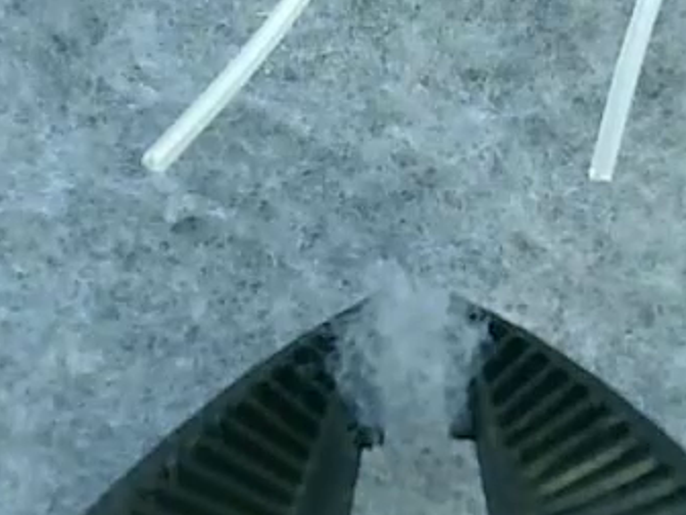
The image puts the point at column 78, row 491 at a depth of 14.6 centimeters.
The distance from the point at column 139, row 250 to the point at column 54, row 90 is 2.8 centimeters.
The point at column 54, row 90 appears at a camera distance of 14.6 centimeters.
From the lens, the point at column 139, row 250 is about 14.4 centimeters away.
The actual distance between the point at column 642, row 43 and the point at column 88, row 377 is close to 9.6 centimeters.
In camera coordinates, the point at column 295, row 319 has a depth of 14.0 centimeters.
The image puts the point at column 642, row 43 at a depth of 13.1 centimeters.
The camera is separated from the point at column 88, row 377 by 14.5 centimeters.
